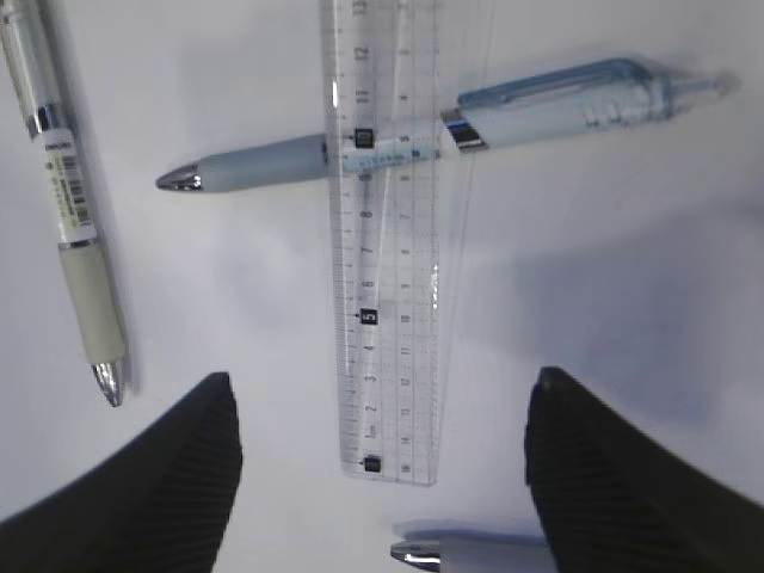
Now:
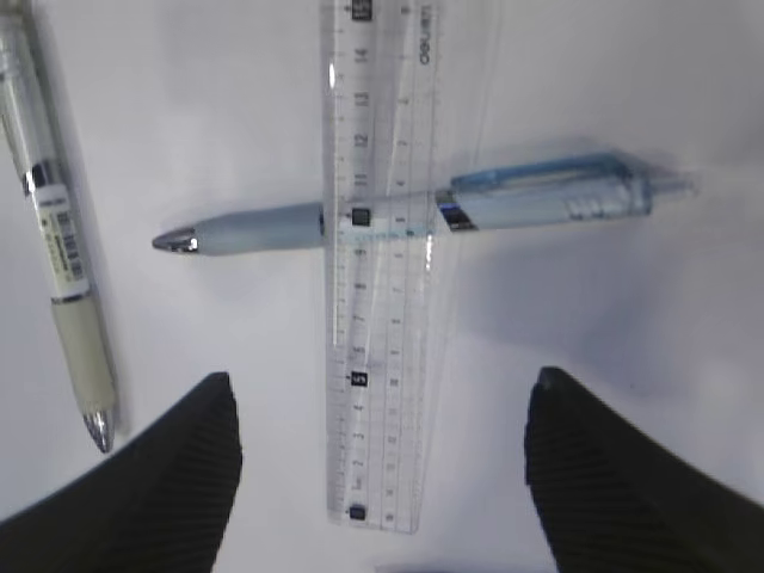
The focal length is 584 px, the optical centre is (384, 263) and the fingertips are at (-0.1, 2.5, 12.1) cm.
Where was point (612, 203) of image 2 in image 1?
[631, 107]
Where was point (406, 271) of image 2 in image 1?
[414, 195]
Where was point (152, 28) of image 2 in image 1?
out of view
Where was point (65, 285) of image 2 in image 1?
[71, 230]
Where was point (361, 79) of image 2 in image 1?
out of view
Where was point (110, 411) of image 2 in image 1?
[119, 363]
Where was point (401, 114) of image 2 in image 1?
[402, 21]
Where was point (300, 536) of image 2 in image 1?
[313, 491]
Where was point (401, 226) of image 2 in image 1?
[406, 145]
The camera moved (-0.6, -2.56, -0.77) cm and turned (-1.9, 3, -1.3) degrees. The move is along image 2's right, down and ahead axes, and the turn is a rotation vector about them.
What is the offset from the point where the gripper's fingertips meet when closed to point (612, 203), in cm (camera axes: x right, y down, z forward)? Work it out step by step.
Same point in image 1: (631, 107)
Lens distortion: small
Without the rotation = (631, 107) rotated by (1.9, -3, 1.3) degrees = (601, 95)
Shift in y = 95 - 203 = -108 px
Pixels from centre = 95 - 263 = -168 px
Depth = (focal length * move down - pixels from centre * move ahead) / shift = (584 * (-2.56) - (-168) * (-0.77)) / (-108) = (-1495.04 - 129.36) / (-108) = -1624.4 / (-108) = 15.0 cm
Right of the camera = (x - centre x) * depth / focal length = (612 - 384) * 15.0 / 584 = 5.9 cm
Down from the camera = (y - centre y) * depth / focal length = (203 - 263) * 15.0 / 584 = -1.5 cm
From the fingertips = (right, down, depth) - fingertips = (5.9, -1.5, 15.0) - (-0.1, 2.5, 12.1) = (6.0, -4.0, 2.9) cm
Between the fingers? no
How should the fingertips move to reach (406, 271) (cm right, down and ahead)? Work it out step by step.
Same point in image 1: (414, 195)
Lens distortion: small
Without the rotation = (414, 195) rotated by (1.9, -3, 1.3) degrees = (385, 176)
Shift in y = 176 - 271 = -95 px
Pixels from centre = 176 - 263 = -87 px
Depth = (focal length * move down - pixels from centre * move ahead) / shift = (584 * (-2.56) - (-87) * (-0.77)) / (-95) = (-1495.04 - 66.99) / (-95) = -1562.03 / (-95) = 16.4 cm
Right of the camera = (x - centre x) * depth / focal length = (406 - 384) * 16.4 / 584 = 0.6 cm
Down from the camera = (y - centre y) * depth / focal length = (271 - 263) * 16.4 / 584 = 0.2 cm
From the fingertips = (right, down, depth) - fingertips = (0.6, 0.2, 16.4) - (-0.1, 2.5, 12.1) = (0.7, -2.3, 4.3) cm
Between the fingers? no
